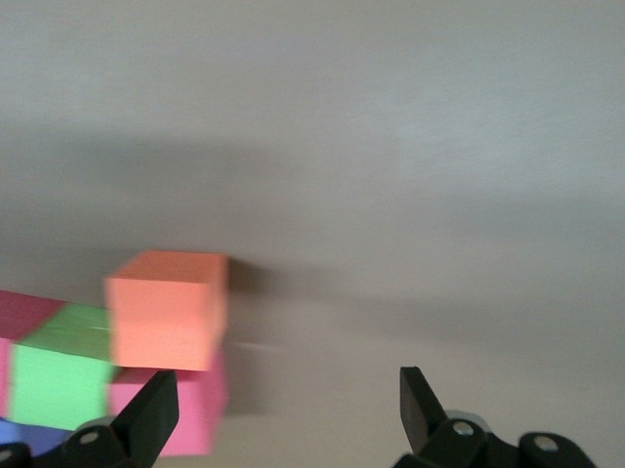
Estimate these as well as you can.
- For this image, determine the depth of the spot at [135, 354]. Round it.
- Roughly 9 inches
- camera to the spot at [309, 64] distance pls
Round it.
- Roughly 10 inches
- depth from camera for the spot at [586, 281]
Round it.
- Roughly 12 inches
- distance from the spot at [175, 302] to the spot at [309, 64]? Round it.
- Roughly 7 inches
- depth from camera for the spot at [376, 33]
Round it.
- Roughly 10 inches
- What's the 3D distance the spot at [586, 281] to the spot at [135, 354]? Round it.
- Roughly 13 inches
